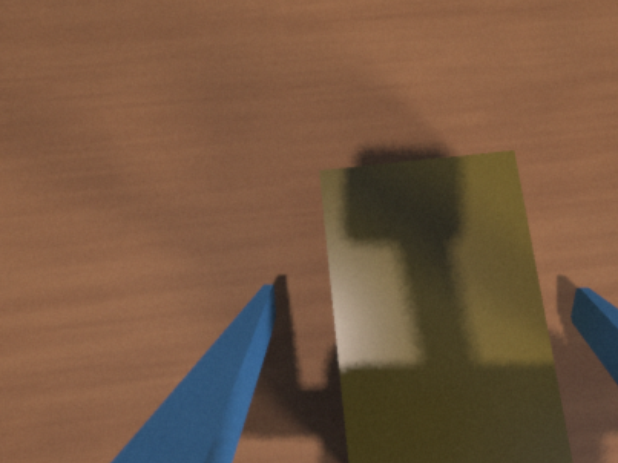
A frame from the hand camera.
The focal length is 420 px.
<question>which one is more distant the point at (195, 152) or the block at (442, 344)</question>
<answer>The farther one is the point at (195, 152).</answer>
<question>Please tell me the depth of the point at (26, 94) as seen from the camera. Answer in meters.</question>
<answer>The camera is 0.166 meters from the point at (26, 94).</answer>
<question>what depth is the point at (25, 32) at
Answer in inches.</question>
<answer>6.6 inches from the camera.</answer>
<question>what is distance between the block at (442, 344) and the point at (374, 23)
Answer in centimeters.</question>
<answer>12.1 centimeters or so.</answer>
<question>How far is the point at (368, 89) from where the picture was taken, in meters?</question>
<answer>Looks like 0.155 meters.</answer>
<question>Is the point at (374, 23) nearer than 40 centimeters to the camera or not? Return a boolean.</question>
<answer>true</answer>
